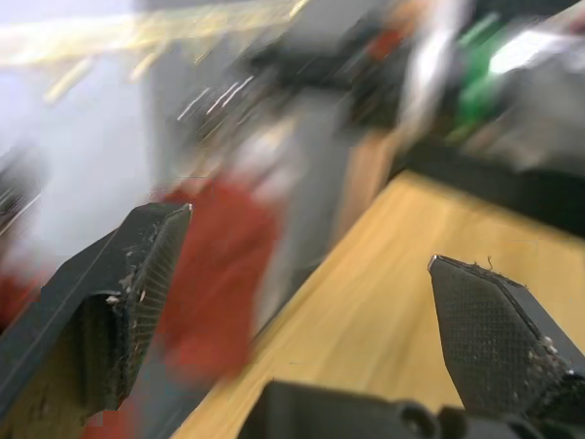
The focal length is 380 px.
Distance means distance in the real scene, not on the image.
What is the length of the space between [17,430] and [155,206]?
0.165 ft

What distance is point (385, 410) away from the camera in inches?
2.01

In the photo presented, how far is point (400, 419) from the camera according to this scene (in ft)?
0.167

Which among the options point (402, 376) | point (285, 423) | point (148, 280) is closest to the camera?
point (285, 423)

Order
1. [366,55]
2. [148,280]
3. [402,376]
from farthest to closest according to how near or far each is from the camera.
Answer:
[402,376], [366,55], [148,280]

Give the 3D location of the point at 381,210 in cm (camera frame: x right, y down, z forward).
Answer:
(11.0, -1.1, 48.0)

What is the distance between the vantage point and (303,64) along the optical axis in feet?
0.654

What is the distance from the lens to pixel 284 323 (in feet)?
1.235

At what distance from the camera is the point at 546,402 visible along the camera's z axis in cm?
6.6

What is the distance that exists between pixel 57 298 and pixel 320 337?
0.324 meters

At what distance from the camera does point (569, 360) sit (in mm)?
65

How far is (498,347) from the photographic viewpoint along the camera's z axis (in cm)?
7.7

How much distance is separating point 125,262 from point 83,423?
0.030 meters

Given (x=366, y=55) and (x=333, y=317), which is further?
(x=333, y=317)

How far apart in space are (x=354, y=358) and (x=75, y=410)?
12.14 inches

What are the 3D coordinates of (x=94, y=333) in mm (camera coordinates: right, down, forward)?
(-33, 19, 64)

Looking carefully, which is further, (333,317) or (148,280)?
(333,317)

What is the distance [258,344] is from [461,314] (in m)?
0.288

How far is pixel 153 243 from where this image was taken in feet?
0.243

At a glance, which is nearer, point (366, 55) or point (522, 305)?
point (522, 305)

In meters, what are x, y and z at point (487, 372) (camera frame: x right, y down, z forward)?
(0.040, 0.032, 0.079)

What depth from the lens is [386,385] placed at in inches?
12.67
